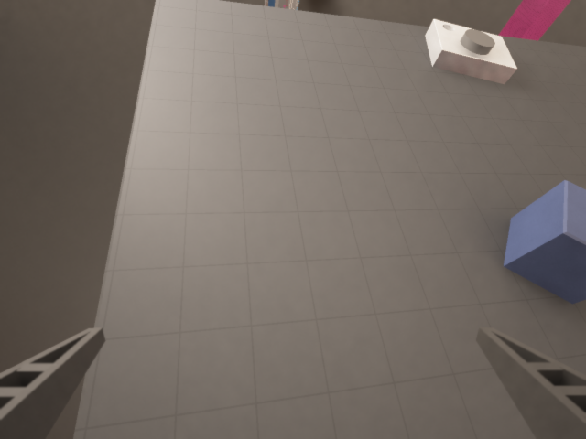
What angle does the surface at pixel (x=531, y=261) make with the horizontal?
90 degrees
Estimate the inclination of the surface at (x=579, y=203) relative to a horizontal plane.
0 degrees
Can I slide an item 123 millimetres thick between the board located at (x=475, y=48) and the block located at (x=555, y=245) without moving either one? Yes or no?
yes
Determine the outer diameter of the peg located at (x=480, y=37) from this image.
34 millimetres
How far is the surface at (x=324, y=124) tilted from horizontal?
0 degrees
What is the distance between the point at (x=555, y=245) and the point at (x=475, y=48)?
255 millimetres
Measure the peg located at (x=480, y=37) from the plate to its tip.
9 millimetres
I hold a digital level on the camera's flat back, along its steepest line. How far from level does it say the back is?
34 degrees
